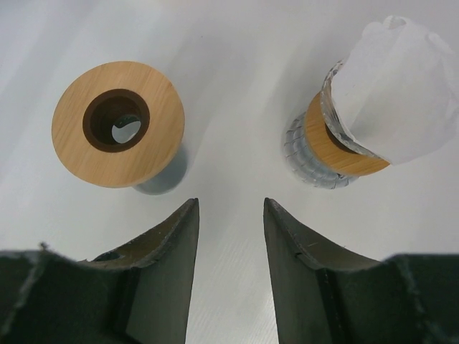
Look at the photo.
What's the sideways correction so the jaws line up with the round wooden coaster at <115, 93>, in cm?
Left 10.6 centimeters
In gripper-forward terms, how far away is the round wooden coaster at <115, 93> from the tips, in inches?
5.4 inches
